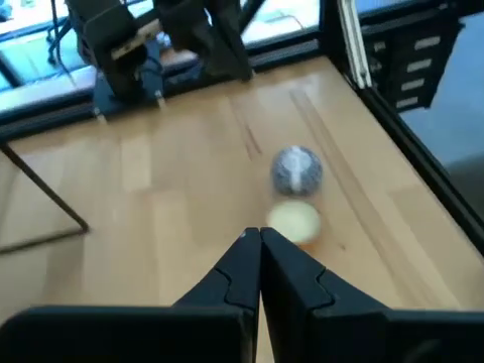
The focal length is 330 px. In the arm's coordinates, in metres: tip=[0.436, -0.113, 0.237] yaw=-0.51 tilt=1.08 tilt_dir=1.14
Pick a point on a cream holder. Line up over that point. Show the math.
Cream holder: at (292, 219)
Going straight down, the gripper lands: below the image
Offset right in the image ≈ 0.029 m
Offset up in the image ≈ 0.146 m
Image right, in the arm's axes = (cos(yaw), sin(yaw)) = (cos(-0.51), sin(-0.51)) = (0.873, -0.488)
Image up, in the arm's axes = (-sin(yaw), cos(yaw)) = (0.488, 0.873)
Move = offset right * image right + offset up * image up = 0.029 * (0.873, -0.488) + 0.146 * (0.488, 0.873) = (0.097, 0.113) m
Target = tip + move = (0.436, -0.113) + (0.097, 0.113) = (0.533, 0.000) m
Distance to move = sqrt(0.097^2 + 0.113^2) = 0.149 m
Lined up to begin with (within 0.02 m)? 0.149 >= 0.02, so no
